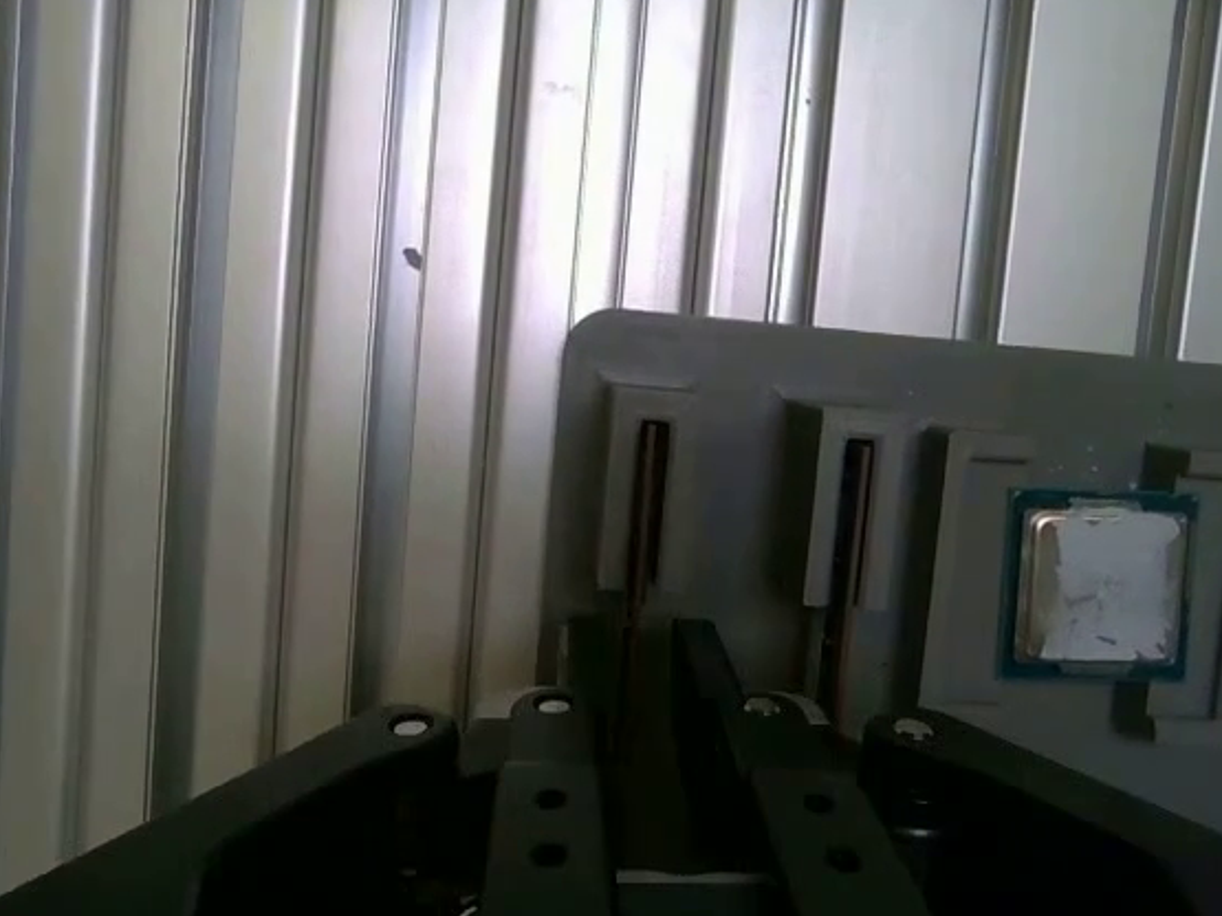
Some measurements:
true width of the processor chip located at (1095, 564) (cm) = 3.4
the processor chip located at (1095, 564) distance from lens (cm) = 16.1
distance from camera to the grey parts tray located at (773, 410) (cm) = 16.9
